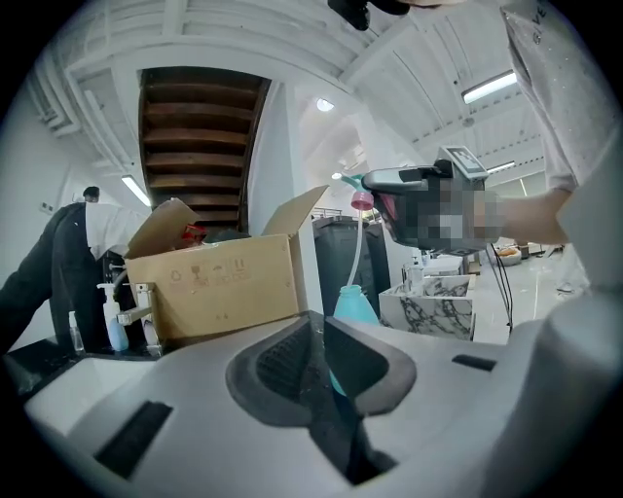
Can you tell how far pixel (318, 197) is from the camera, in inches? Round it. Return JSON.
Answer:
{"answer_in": 22}
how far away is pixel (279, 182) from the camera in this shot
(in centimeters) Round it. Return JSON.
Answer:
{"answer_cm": 99}
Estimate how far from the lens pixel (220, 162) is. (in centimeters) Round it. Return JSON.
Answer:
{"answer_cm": 138}
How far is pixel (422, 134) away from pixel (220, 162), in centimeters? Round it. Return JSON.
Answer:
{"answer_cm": 317}
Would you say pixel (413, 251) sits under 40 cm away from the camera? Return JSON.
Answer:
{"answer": false}
